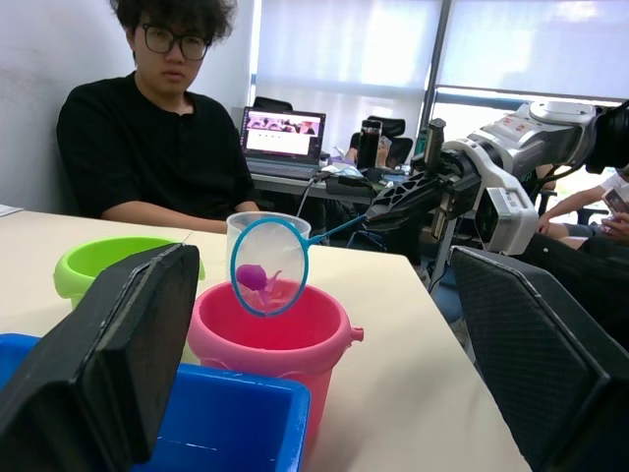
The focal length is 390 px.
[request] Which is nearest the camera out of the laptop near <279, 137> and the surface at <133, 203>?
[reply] It looks like the surface at <133, 203> is nearer.
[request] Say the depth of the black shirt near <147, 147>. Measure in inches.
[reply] Roughly 37.0 inches.
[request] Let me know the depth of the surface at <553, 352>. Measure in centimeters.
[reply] Looks like 6.4 centimeters.
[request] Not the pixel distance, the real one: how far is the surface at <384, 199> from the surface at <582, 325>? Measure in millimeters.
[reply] They're about 291 millimeters apart.
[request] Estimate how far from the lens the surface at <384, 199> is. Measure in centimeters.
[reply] Close to 34.9 centimeters.
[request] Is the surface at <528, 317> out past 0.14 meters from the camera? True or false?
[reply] False.
